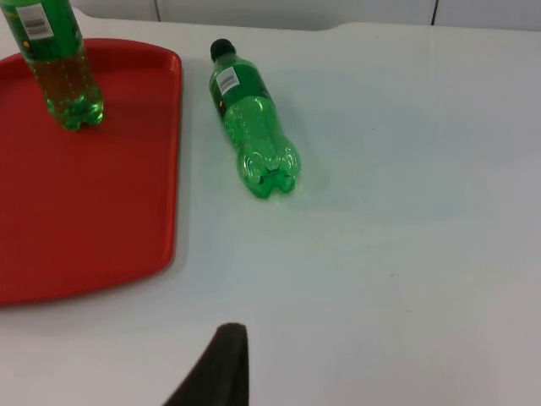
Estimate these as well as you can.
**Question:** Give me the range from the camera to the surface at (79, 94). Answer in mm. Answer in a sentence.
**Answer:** In this image, the depth of the surface at (79, 94) is roughly 564 millimetres.

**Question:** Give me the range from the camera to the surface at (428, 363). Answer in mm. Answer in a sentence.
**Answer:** In this image, the depth of the surface at (428, 363) is roughly 400 millimetres.

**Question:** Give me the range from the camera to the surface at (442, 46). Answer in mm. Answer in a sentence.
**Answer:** In this image, the depth of the surface at (442, 46) is roughly 679 millimetres.

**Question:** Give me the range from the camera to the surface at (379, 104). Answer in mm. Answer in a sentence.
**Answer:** In this image, the depth of the surface at (379, 104) is roughly 607 millimetres.

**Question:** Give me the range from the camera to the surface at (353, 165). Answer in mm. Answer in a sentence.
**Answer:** In this image, the depth of the surface at (353, 165) is roughly 543 millimetres.

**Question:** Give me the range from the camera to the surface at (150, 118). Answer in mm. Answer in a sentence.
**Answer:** In this image, the depth of the surface at (150, 118) is roughly 605 millimetres.

